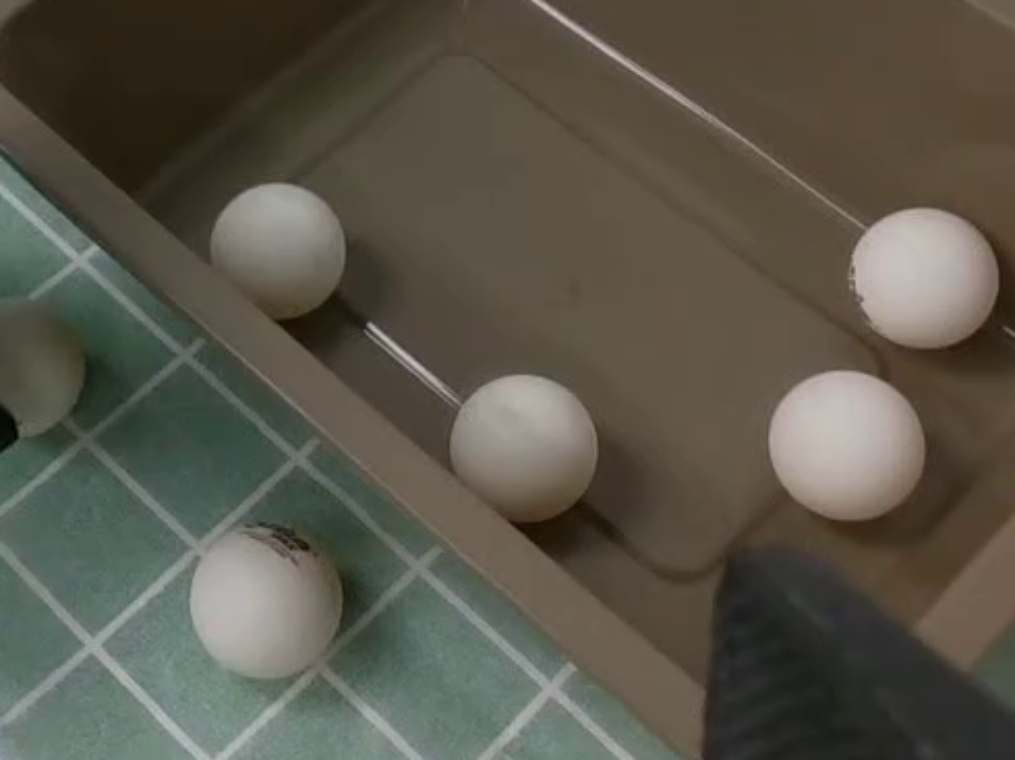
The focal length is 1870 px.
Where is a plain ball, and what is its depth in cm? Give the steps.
Pixel: (525, 444)
Edge pixels: (473, 393), (577, 497)
Size in the image = √((577 - 473)² + (497 - 393)²) = 147 px
Physical size ≈ 3.9 cm
Distance = focal length × physical size / size in the image = 1870 × 3.9 / 147 = 49.6 cm
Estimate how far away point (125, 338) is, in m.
0.56
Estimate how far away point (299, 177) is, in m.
0.59
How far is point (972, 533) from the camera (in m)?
0.50
